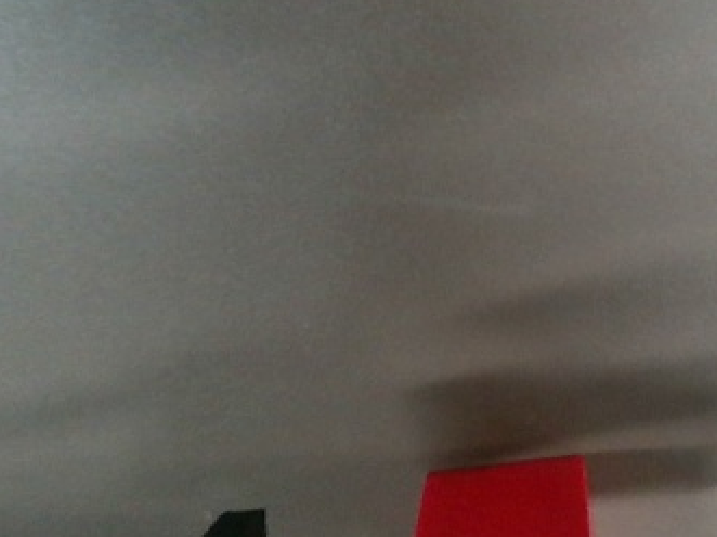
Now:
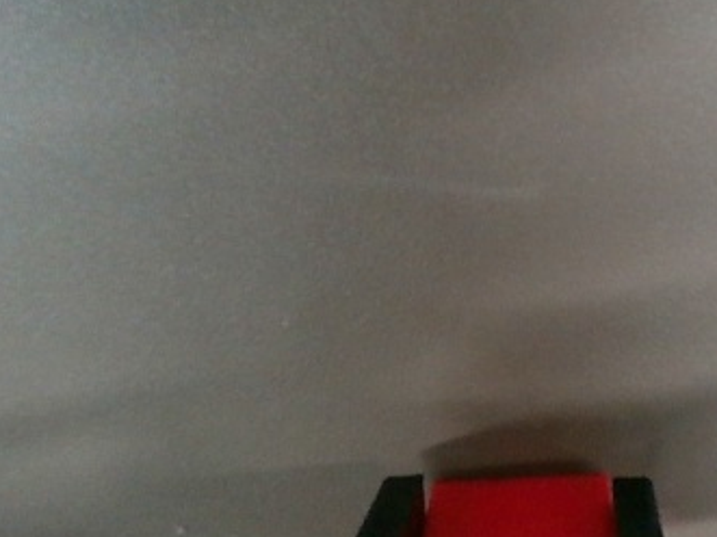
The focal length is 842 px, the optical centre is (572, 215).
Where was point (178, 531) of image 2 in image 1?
[207, 515]
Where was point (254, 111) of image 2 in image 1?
[283, 138]
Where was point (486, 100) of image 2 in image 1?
[484, 128]
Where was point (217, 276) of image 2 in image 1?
[248, 282]
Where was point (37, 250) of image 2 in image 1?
[91, 259]
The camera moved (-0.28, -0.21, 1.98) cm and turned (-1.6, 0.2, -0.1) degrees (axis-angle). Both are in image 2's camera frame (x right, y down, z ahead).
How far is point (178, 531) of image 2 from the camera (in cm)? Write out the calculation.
In image 1: (207, 515)
Lens distortion: small
With the camera's turn undone = (207, 515) rotated by (1.6, -0.2, 0.1) degrees = (206, 489)
Disparity in y = 489 − 531 = -42 px
Pixels from centre = 489 − 215 = 274 px
Depth = (focal length × move down − pixels from centre × move ahead) / disparity = (842 × (-0.21) − 274 × 1.98) / (-42) = (-176.82 − 542.52) / (-42) = -719.34 / (-42) = 17.1 cm
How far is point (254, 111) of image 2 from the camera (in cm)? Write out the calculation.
In image 1: (283, 138)
Lens distortion: small
With the camera's turn undone = (283, 138) rotated by (1.6, -0.2, 0.1) degrees = (279, 114)
Disparity in x = 279 − 254 = 25 px
Pixels from centre = 279 − 572 = -293 px
Depth = (focal length × move right − pixels from centre × move ahead) / disparity = (842 × (-0.28) − (-293) × 1.98) / 25 = (-235.76 − (-580.14)) / 25 = 344.38 / 25 = 13.8 cm
